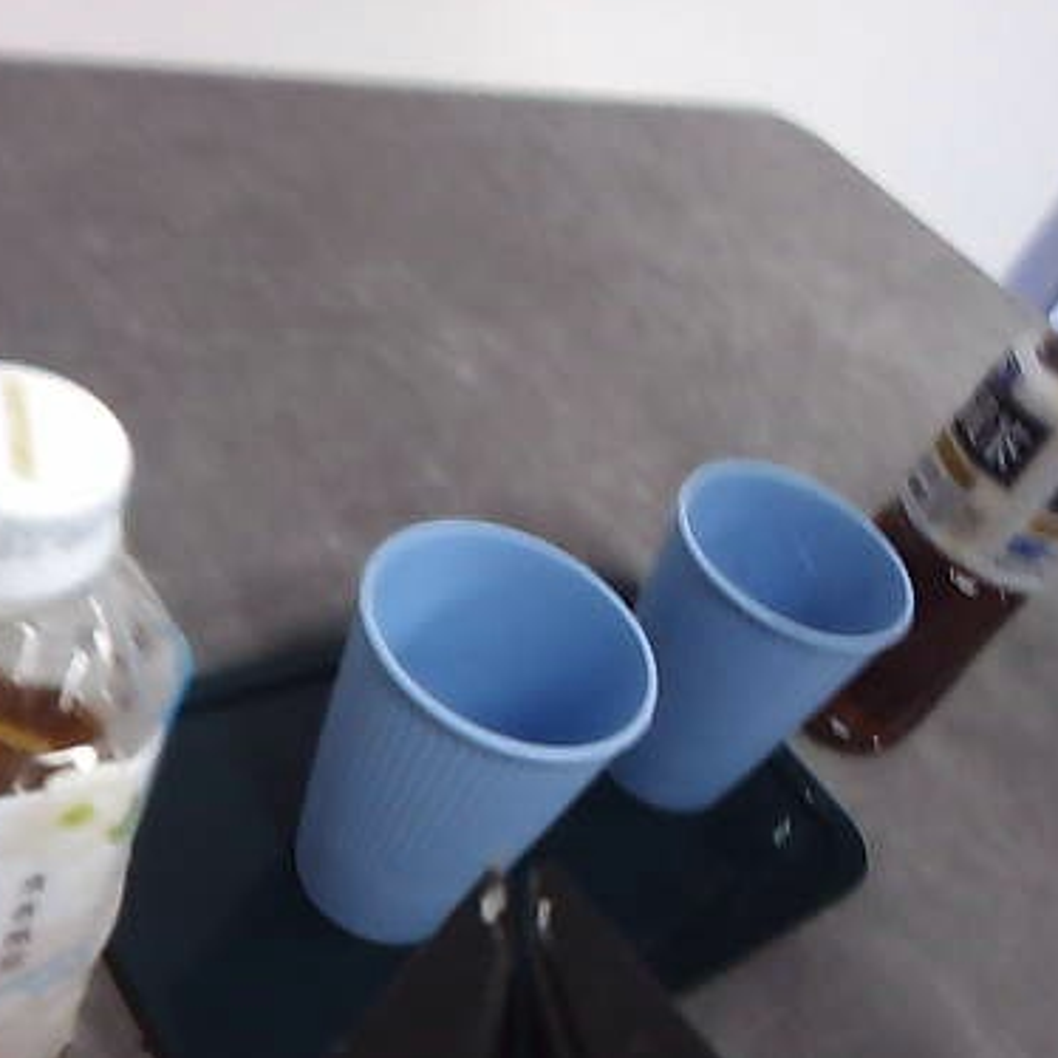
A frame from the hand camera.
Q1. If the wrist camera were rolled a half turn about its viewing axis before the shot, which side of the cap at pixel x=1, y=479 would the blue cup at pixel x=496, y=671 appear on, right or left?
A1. left

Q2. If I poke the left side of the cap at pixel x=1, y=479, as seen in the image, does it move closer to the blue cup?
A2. yes

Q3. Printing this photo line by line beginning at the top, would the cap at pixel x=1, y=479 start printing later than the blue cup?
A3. no

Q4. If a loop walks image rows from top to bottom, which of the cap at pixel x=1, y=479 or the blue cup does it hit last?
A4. the blue cup

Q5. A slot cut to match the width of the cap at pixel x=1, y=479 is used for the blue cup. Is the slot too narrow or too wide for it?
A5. too narrow

